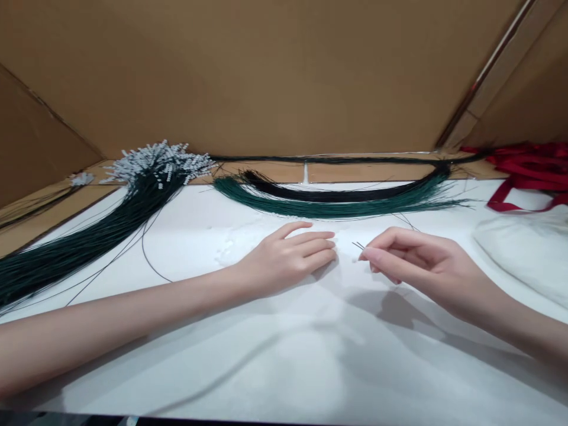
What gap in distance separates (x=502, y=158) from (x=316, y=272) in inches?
21.44

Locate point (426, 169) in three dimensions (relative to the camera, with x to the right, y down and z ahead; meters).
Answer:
(0.322, -0.132, 0.398)

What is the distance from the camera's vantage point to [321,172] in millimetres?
434

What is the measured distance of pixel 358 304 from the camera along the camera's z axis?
19.3cm

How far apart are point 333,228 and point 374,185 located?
0.571ft

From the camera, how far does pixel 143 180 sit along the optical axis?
41.4cm

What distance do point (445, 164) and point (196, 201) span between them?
545 mm

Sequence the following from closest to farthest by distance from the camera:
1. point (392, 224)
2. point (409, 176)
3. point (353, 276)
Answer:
point (353, 276) → point (392, 224) → point (409, 176)

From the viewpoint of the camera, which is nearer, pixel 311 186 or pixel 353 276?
pixel 353 276

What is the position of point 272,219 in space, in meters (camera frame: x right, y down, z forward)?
(-0.018, 0.015, 0.321)

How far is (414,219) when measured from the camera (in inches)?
11.05

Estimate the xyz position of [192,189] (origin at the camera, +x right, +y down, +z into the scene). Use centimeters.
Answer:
(-19.9, -6.7, 42.8)

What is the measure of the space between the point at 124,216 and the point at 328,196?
1.168ft

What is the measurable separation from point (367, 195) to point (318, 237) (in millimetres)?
193

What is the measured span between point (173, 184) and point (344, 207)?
0.370 metres

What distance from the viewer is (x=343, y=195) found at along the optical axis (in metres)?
0.353

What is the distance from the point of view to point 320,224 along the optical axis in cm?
29.7

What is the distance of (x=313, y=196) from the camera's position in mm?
357

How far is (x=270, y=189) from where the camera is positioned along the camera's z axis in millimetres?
392

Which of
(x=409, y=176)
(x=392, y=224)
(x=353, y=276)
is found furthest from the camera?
(x=409, y=176)

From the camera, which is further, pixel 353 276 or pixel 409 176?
pixel 409 176

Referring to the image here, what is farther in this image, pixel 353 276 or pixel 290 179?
pixel 290 179

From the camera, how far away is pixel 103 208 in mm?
386
